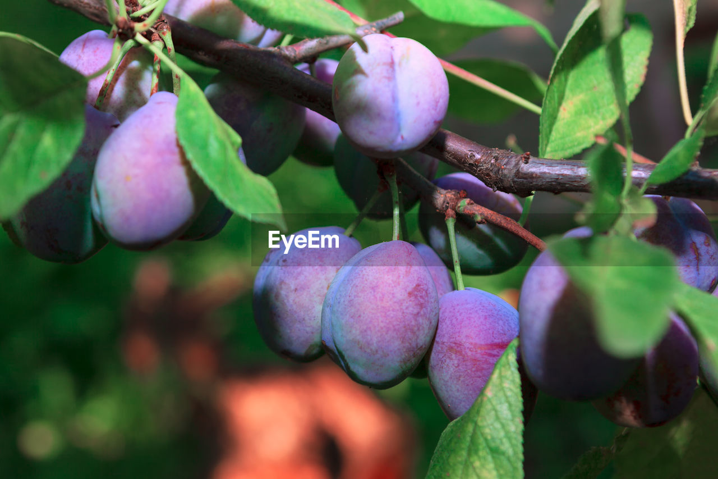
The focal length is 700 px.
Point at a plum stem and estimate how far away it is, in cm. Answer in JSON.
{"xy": [454, 249], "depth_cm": 21.6}
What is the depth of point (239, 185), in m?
0.160
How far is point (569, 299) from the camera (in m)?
0.153
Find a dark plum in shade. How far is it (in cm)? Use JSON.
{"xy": [146, 181], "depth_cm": 16.6}
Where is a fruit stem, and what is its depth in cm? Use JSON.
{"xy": [394, 202], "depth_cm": 22.0}
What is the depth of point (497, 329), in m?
0.197
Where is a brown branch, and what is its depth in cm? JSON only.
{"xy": [464, 207], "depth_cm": 21.7}
